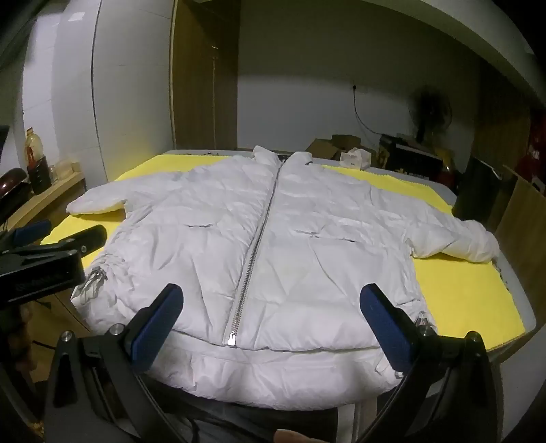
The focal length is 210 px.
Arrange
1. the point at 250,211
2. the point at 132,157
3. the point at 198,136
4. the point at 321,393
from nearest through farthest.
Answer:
the point at 321,393
the point at 250,211
the point at 132,157
the point at 198,136

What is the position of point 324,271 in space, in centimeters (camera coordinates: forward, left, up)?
(27.9, -7.3, -6.6)

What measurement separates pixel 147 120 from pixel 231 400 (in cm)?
102.0

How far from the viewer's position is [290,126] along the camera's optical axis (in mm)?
1872

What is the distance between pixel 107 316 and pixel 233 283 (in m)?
0.186

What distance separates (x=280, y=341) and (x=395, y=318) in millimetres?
168

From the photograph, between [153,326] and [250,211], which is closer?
[153,326]

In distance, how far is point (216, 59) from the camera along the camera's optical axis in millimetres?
1161

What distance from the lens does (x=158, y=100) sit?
0.768m

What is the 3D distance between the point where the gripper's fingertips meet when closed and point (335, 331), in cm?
12.3

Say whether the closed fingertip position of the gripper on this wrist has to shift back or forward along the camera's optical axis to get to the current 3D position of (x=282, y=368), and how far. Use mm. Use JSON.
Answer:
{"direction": "forward", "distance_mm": 56}

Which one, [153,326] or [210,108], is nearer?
[153,326]

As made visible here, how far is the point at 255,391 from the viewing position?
164 mm

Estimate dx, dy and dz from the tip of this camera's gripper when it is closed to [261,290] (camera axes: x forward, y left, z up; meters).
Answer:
(0.132, 0.013, -0.050)

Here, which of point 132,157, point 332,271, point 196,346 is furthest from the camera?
point 132,157

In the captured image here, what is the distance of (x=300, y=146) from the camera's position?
1.967m

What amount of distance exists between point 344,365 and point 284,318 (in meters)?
0.092

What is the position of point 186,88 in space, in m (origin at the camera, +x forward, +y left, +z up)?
(0.956, 0.497, 0.795)

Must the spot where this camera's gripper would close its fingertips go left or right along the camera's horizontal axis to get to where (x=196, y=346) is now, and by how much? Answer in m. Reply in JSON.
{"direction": "left", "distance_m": 0.086}

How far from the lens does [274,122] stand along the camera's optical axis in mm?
1882

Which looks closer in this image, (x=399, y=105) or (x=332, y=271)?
(x=332, y=271)

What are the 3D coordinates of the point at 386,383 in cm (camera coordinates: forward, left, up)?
(15.2, -12.7, -17.5)

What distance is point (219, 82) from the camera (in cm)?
134.5

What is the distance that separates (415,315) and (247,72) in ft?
7.059

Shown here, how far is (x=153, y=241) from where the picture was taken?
1.024 feet

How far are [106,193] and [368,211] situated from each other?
722 mm

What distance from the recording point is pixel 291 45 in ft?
4.530
